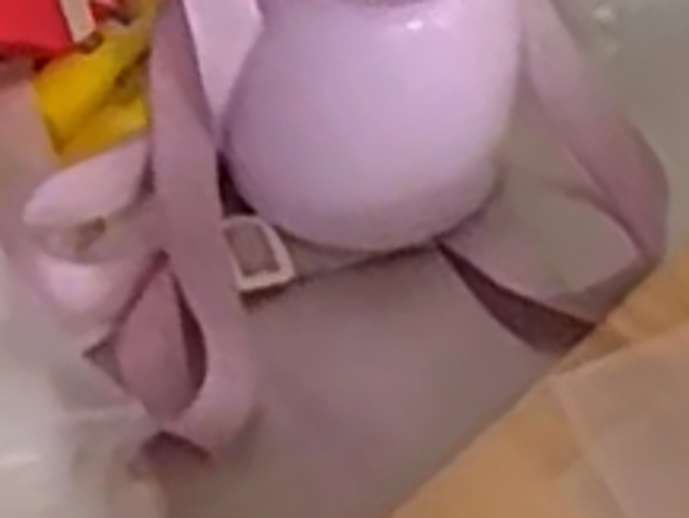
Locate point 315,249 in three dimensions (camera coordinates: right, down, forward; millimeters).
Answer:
(-11, -4, 720)

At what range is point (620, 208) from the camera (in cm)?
75.8

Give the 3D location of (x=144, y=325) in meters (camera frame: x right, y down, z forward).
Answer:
(-0.072, 0.024, 0.688)

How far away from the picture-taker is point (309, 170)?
2.226 feet

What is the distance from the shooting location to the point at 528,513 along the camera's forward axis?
0.59m

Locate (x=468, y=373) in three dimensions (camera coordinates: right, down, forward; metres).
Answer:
(0.044, 0.041, 0.706)

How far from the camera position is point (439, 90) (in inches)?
26.03

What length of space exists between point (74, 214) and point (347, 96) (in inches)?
4.47

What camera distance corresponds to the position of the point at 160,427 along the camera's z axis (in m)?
0.65

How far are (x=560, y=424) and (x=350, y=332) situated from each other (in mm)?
119

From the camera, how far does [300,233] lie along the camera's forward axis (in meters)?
0.71

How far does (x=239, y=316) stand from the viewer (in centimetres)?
69.1

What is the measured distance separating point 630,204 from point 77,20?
0.23 meters

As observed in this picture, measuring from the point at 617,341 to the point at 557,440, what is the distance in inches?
1.84

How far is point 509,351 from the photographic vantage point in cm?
70.7

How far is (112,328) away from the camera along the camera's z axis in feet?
2.24
